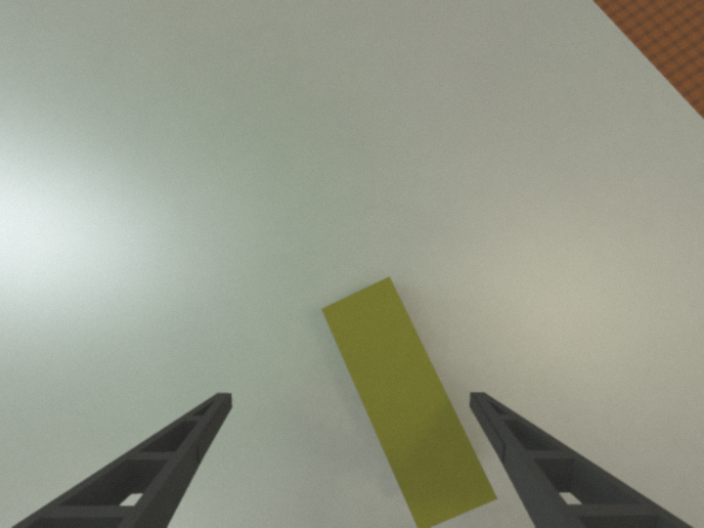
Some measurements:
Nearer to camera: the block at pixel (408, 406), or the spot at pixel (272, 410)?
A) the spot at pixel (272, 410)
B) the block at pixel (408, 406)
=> B)
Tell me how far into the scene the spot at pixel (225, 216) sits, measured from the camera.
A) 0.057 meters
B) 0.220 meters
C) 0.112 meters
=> B)
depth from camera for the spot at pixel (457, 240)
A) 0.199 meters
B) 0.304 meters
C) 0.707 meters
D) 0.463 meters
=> A)
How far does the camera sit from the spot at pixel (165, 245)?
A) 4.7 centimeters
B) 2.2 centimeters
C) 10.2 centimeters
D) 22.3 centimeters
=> D)
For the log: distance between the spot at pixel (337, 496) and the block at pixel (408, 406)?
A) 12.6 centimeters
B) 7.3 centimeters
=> B)
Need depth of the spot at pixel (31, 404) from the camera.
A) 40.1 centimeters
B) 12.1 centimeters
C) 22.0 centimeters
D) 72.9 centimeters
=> C)
